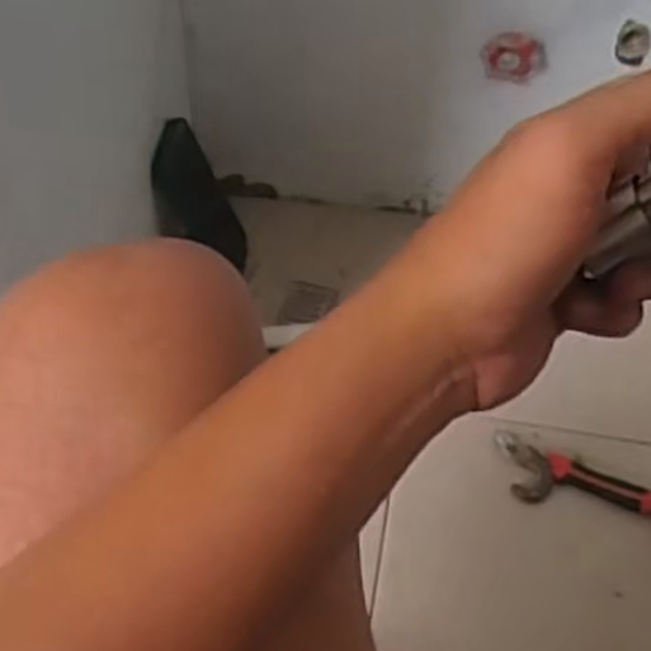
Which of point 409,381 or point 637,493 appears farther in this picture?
point 637,493

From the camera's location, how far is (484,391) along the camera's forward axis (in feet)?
1.04

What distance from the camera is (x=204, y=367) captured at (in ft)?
1.13

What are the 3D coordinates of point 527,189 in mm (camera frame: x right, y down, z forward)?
(57, -38, 283)

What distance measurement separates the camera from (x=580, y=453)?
891 mm

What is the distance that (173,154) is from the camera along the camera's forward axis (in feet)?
2.94

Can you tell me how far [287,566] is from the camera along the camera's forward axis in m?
0.28

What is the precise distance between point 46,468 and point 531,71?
71.3cm

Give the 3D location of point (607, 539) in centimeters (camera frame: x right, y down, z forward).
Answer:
(23.4, 18.0, 82.0)

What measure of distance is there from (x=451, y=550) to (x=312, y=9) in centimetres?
50.1

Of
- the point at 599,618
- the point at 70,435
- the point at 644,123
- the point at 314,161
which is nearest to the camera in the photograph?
the point at 644,123

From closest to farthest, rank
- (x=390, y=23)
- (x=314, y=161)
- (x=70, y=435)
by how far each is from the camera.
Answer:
(x=70, y=435)
(x=390, y=23)
(x=314, y=161)

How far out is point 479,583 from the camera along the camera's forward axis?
79.9cm

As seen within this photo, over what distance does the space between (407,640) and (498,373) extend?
50.2 centimetres

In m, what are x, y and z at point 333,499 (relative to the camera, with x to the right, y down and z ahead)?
(0.002, 0.052, 0.289)

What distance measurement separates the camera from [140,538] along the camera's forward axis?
269 millimetres

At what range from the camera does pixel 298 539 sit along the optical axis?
282mm

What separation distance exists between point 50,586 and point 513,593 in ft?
1.96

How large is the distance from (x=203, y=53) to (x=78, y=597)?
77.4 centimetres

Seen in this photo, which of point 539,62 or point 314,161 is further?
point 314,161

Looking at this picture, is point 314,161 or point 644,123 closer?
point 644,123

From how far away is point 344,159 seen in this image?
1.04 metres
